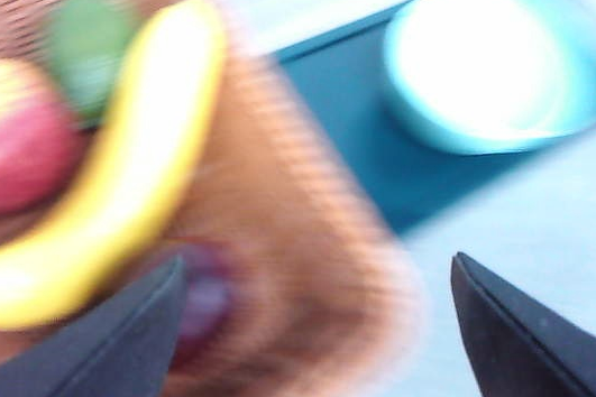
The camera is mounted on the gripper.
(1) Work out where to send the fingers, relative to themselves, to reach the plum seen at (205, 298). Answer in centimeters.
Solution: You'd move 5.0 centimeters left, 6.6 centimeters down and 7.6 centimeters forward.
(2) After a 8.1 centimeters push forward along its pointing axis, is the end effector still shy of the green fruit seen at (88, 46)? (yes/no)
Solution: yes
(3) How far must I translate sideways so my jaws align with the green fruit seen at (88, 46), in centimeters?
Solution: It comes to 12.6 centimeters left.
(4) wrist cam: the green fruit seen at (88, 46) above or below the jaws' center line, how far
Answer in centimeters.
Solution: A correction of 2.6 centimeters up.
